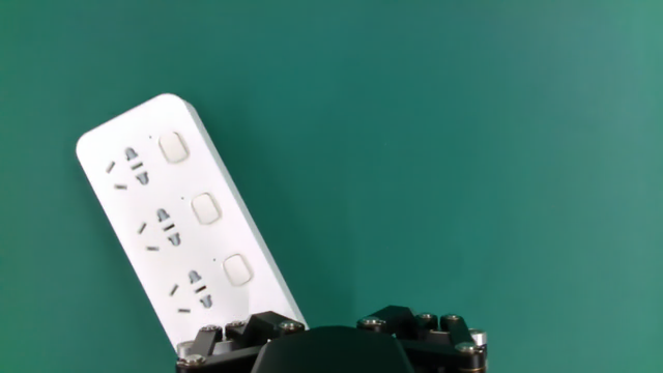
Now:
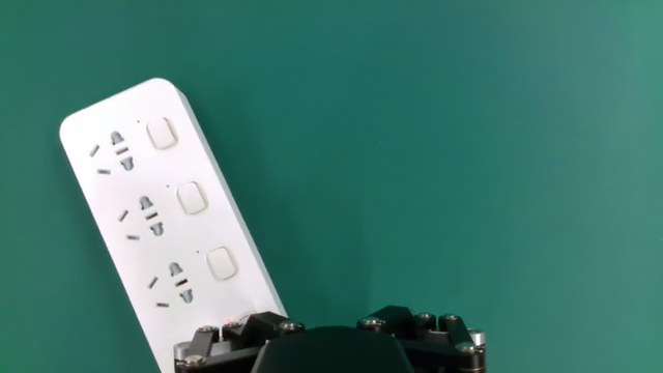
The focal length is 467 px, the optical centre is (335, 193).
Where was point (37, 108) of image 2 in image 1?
[52, 125]
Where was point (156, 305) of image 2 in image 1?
[178, 310]
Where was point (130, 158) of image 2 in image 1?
[144, 172]
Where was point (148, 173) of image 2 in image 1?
[163, 186]
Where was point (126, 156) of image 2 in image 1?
[141, 171]
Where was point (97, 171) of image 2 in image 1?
[115, 186]
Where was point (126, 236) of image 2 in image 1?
[146, 247]
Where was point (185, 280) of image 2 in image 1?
[204, 286]
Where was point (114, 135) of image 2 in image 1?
[128, 151]
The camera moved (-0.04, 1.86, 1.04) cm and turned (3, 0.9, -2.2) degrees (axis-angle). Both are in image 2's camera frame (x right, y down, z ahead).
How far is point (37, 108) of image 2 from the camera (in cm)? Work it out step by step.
Same point in image 1: (52, 125)
Lens distortion: small
Without the rotation = (52, 125) rotated by (-3, -0.9, 2.2) degrees = (46, 138)
Disparity in y = 138 - 108 = 30 px
Pixels from centre = 138 - 193 = -55 px
Depth = (focal length × move down - pixels from centre × move ahead) / disparity = (467 × 1.86 - (-55) × 1.04) / 30 = (868.62 - (-57.2)) / 30 = 925.82 / 30 = 30.9 cm
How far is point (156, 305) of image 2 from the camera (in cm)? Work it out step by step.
Same point in image 1: (178, 310)
Lens distortion: small
Without the rotation = (178, 310) rotated by (-3, -0.9, 2.2) degrees = (163, 331)
Disparity in y = 331 - 305 = 26 px
Pixels from centre = 331 - 193 = 138 px
Depth = (focal length × move down - pixels from centre × move ahead) / disparity = (467 × 1.86 - 138 × 1.04) / 26 = (868.62 - 143.52) / 26 = 725.1 / 26 = 27.9 cm
